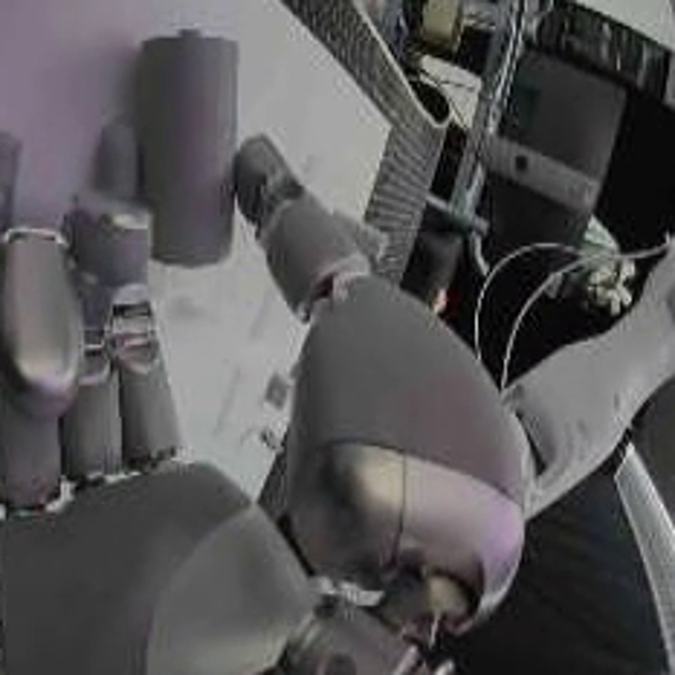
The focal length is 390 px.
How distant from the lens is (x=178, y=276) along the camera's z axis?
152 mm

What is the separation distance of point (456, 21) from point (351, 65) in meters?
1.059

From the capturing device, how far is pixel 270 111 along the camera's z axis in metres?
0.177

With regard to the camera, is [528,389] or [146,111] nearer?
[146,111]

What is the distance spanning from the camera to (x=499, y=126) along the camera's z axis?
1055 mm

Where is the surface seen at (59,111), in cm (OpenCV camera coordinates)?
(-7.9, -5.3, 8.5)

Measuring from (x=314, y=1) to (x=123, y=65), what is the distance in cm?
13.1

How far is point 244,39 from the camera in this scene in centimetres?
14.3

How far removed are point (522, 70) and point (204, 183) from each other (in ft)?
3.883

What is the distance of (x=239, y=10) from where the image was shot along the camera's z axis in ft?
0.440

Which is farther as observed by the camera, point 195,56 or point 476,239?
point 476,239

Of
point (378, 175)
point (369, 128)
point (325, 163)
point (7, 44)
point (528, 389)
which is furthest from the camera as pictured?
point (528, 389)

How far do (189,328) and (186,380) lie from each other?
31 mm

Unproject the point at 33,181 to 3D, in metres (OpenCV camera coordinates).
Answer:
(-0.088, -0.036, 0.086)

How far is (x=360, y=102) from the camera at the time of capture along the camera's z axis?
0.277m

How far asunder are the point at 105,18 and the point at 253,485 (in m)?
0.387

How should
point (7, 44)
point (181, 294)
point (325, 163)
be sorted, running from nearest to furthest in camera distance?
1. point (7, 44)
2. point (181, 294)
3. point (325, 163)

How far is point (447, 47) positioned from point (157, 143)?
1212 millimetres

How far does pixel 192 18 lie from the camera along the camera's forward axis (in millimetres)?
115

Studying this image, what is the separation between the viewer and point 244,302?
9.01 inches

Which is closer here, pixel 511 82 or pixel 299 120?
pixel 299 120

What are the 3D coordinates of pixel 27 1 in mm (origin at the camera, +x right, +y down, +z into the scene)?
(-77, -71, 62)

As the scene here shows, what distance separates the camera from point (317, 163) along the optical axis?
24.4 cm
